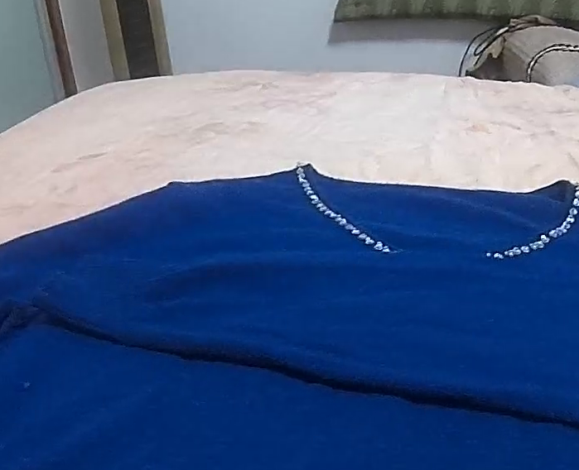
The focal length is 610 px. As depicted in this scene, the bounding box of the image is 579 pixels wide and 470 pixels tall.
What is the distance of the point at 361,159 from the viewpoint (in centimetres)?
47.4

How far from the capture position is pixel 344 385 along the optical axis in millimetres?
239

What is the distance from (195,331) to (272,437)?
0.068 meters

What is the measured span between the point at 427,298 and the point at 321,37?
1.303 m

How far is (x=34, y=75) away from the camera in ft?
4.853

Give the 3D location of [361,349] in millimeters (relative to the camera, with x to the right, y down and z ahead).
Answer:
(30, 47, 249)

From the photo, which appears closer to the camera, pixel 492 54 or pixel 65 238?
pixel 65 238

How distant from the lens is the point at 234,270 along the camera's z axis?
318 mm

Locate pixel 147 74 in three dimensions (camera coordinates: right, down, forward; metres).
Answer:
(-0.315, -0.368, 1.340)

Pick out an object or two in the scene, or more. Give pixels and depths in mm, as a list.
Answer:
- royal-blue knit sweater (370, 384): 234 mm
- beaded neckline (567, 225): 349 mm
- pink bedspread (205, 119): 617 mm

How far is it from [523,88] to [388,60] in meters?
0.852

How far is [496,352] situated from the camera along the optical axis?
0.238m

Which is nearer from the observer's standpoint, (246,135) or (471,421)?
(471,421)

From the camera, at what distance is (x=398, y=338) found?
254 millimetres

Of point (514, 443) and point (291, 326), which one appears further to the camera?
point (291, 326)

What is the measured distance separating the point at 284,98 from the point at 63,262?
0.377m

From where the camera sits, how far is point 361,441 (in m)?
0.214

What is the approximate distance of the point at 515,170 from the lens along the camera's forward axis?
440 millimetres
